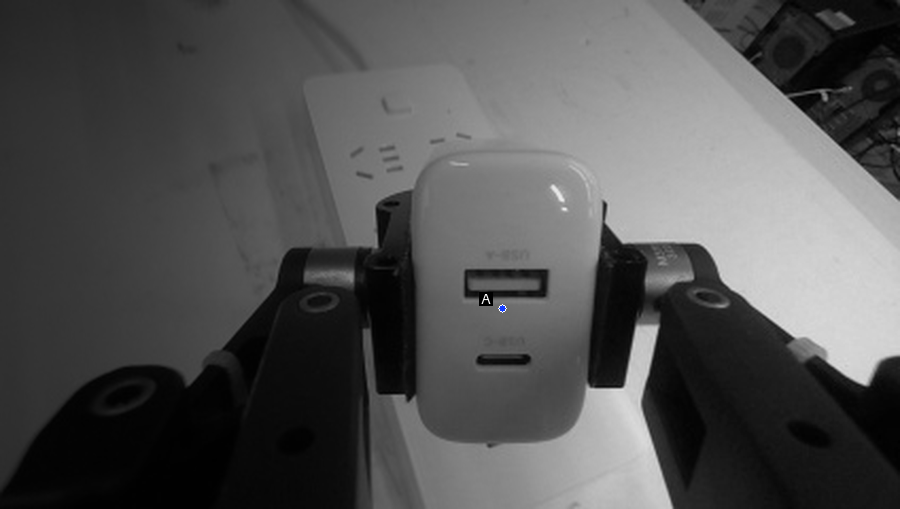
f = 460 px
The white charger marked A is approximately 3.4 centimeters in width.
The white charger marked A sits 9.0 centimeters from the camera.
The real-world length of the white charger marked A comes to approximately 6.0 centimeters.
